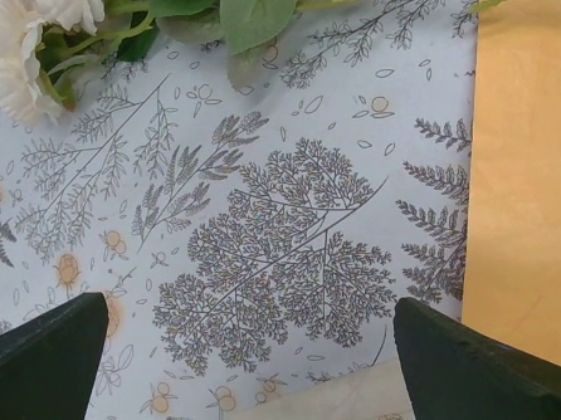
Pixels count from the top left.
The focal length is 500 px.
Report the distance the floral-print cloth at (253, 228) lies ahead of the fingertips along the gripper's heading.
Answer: Around 9.6 cm forward.
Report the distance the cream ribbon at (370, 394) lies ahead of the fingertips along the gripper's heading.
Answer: Around 2.1 cm forward.
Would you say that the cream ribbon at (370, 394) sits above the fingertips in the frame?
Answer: No.
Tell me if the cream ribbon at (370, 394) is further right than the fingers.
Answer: yes
